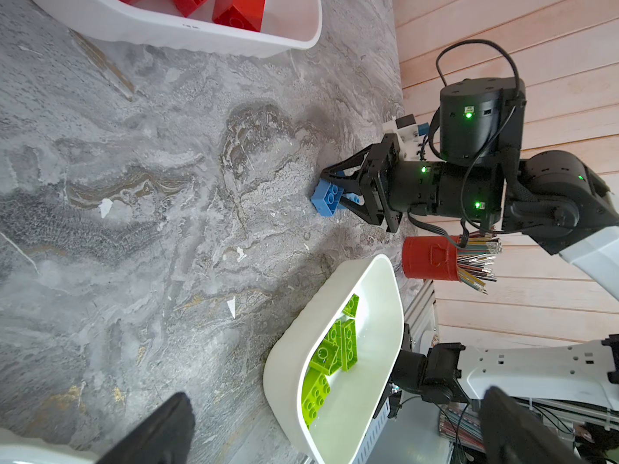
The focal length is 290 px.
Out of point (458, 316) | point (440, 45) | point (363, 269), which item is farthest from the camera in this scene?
point (458, 316)

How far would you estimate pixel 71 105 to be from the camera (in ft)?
0.682

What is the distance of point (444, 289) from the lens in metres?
0.785

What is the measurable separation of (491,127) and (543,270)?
0.575m

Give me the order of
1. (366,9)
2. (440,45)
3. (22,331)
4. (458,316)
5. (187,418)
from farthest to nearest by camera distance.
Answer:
(458,316) > (440,45) > (366,9) > (22,331) > (187,418)

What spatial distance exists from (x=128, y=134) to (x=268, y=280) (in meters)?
0.180

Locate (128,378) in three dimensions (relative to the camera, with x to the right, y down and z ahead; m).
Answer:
(-0.133, 0.102, 0.226)

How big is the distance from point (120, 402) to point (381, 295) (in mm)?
347

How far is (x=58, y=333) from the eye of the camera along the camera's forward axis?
198mm

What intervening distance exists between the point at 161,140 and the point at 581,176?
1.194 ft

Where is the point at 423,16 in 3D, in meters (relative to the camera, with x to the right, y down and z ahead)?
(0.261, -0.455, 0.652)

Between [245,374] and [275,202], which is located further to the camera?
[275,202]

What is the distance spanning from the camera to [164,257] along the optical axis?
249mm

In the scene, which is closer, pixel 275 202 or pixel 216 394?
pixel 216 394

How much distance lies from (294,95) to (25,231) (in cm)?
28.6

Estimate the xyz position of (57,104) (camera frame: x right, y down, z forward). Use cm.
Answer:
(-15.9, -7.6, 20.3)

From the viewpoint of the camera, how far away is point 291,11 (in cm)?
32.4

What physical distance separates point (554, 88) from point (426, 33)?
29.0 centimetres

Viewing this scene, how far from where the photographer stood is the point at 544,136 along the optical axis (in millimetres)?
569

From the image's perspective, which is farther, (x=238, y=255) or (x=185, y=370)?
(x=238, y=255)

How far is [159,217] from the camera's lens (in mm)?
247

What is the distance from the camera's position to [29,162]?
0.192 meters

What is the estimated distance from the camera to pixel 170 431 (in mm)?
83
